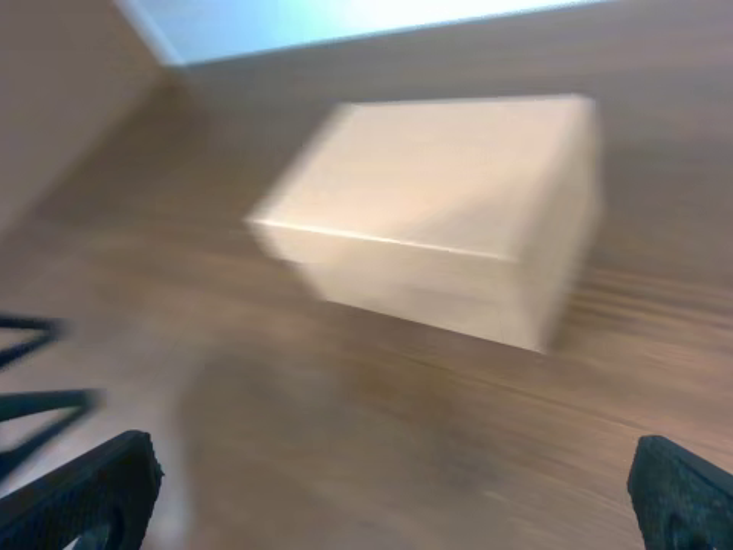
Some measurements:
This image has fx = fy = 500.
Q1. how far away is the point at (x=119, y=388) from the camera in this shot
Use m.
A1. 0.47 m

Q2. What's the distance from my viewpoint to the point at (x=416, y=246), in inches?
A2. 11 in

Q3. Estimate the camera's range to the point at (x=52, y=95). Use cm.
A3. 87 cm

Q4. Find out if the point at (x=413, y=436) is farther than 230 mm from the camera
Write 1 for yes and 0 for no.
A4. 1

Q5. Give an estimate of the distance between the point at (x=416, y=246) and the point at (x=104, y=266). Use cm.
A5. 50 cm

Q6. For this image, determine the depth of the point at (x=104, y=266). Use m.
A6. 0.63 m

